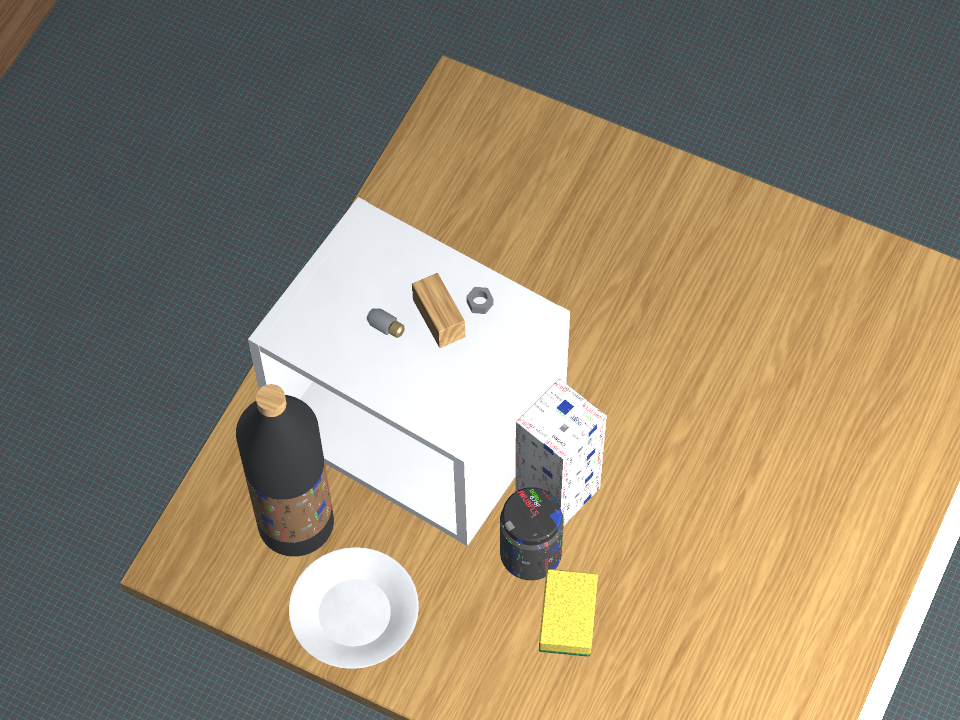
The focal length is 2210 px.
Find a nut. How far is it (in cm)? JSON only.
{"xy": [476, 294], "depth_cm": 241.7}
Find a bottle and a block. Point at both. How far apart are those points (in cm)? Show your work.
Bottle: at (285, 472), depth ≈ 232.5 cm
Block: at (438, 310), depth ≈ 237.3 cm
Gap across the image ≈ 23.5 cm
Depth gap = 237.3 − 232.5 = 4.8 cm
Straight-line distance = √(gap across the image² + depth gap²) = √(23.5² + 4.8²) = 24.0 cm
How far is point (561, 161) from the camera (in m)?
2.771
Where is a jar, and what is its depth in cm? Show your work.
Location: (531, 533)
Opposite edges: (500, 533), (562, 533)
Size in pixels = 562 − 500 = 62 px
Actual size ≈ 6.8 cm
Distance from the camera = focal length × actual size ÷ size in pixels = 2210 × 6.8 ÷ 62 = 242.4 cm
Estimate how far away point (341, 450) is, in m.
2.567
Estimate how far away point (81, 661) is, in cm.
310.8
